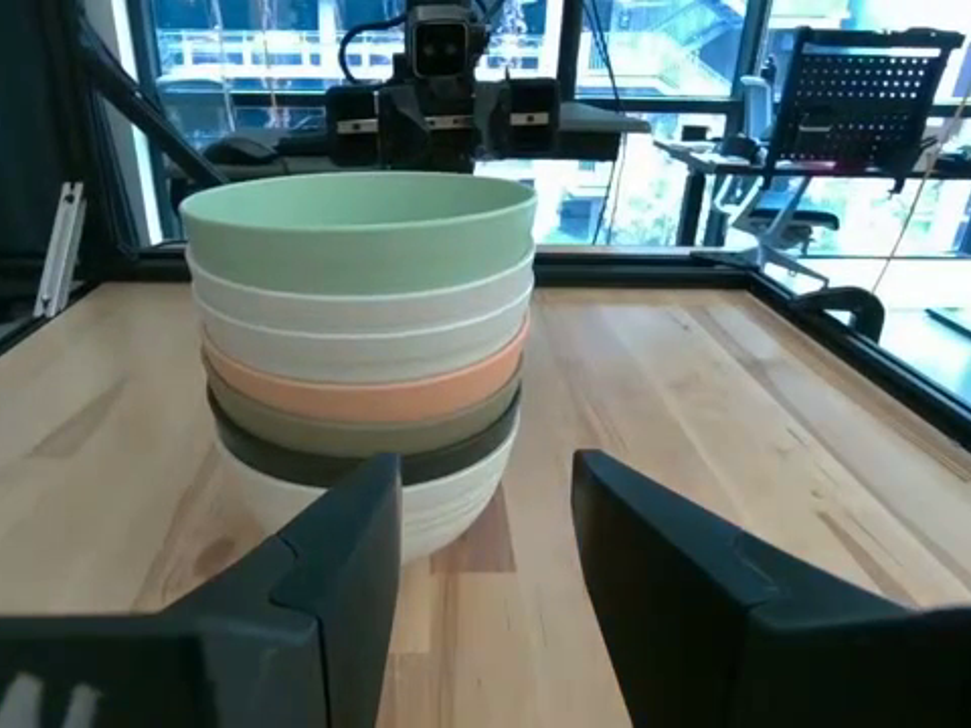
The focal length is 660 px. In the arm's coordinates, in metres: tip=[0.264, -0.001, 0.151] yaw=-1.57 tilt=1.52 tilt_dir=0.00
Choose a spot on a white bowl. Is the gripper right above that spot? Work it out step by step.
White bowl: pixel (446, 502)
Spot straight below the gripper: below the image
Gap right in the image: about -0.001 m
Gap up in the image: about 0.141 m
Image right, in the arm's axes = (cos(yaw), sin(yaw)) = (cos(-1.57), sin(-1.57)) = (0.001, -1.000)
Image up, in the arm's axes = (-sin(yaw), cos(yaw)) = (1.000, 0.001)
Move = gap right * image right + gap up * image up = -0.001 * (0.001, -1.000) + 0.141 * (1.000, 0.001) = (0.141, 0.001) m
Goal = tip + move = (0.264, -0.001) + (0.141, 0.001) = (0.405, 0.000) m
Distance to move = sqrt(0.141^2 + 0.001^2) = 0.141 m
Lined up (within 0.02 m)? 0.141 >= 0.02, so no
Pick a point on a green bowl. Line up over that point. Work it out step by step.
Green bowl: pixel (346, 233)
Spot straight below the gripper: below the image
Gap right in the image: about -0.039 m
Gap up in the image: about 0.121 m
Image right, in the arm's axes = (cos(yaw), sin(yaw)) = (cos(-1.57), sin(-1.57)) = (0.001, -1.000)
Image up, in the arm's axes = (-sin(yaw), cos(yaw)) = (1.000, 0.001)
Move = gap right * image right + gap up * image up = -0.039 * (0.001, -1.000) + 0.121 * (1.000, 0.001) = (0.121, 0.039) m
Goal = tip + move = (0.264, -0.001) + (0.121, 0.039) = (0.385, 0.038) m
Distance to move = sqrt(0.121^2 + 0.039^2) = 0.127 m
Already lined up (within 0.02 m)? 0.127 >= 0.02, so no
